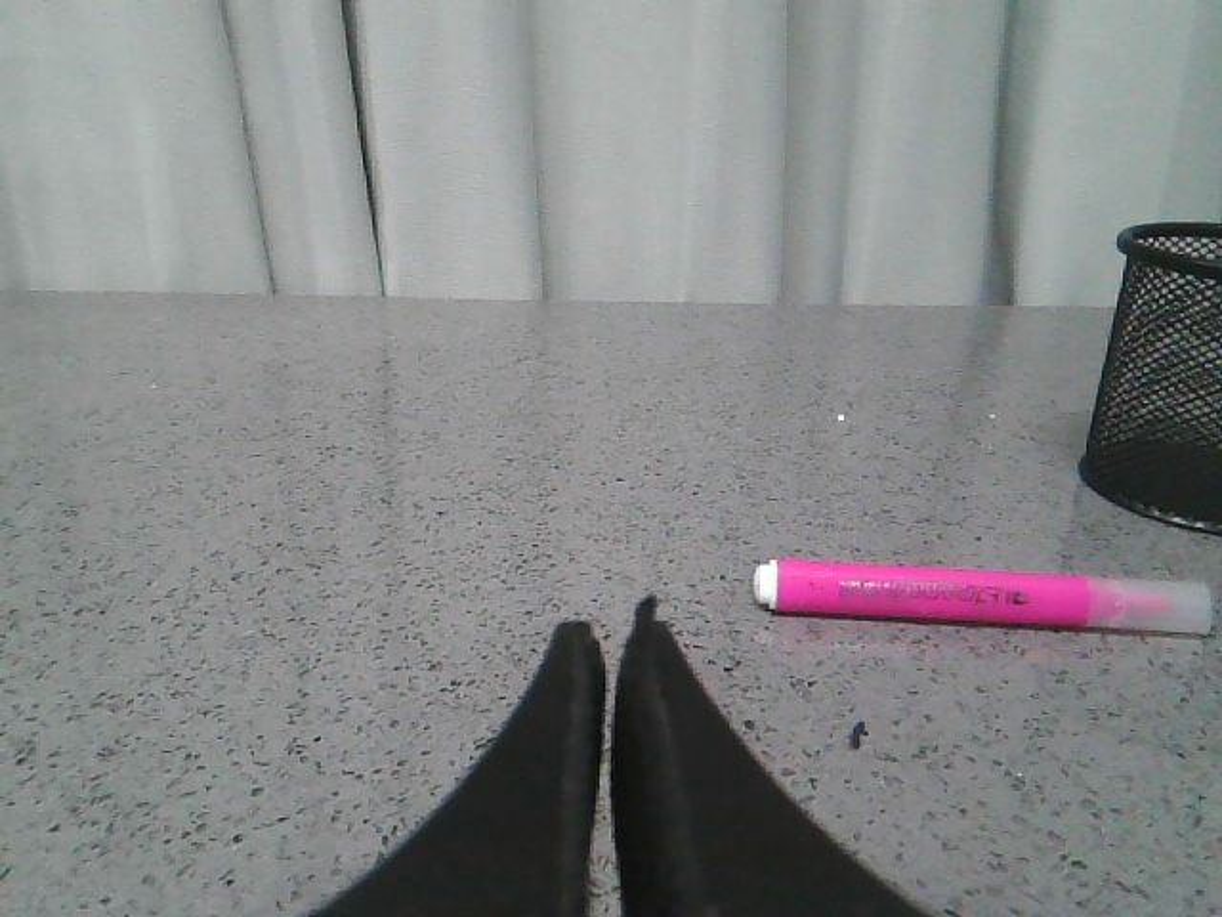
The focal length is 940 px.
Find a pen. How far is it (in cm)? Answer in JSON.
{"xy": [984, 598], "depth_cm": 28.0}
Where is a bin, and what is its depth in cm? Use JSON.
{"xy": [1159, 373], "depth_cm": 34.0}
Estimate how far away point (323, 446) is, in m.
0.41
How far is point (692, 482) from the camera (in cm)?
37.4
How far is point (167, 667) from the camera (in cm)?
26.5
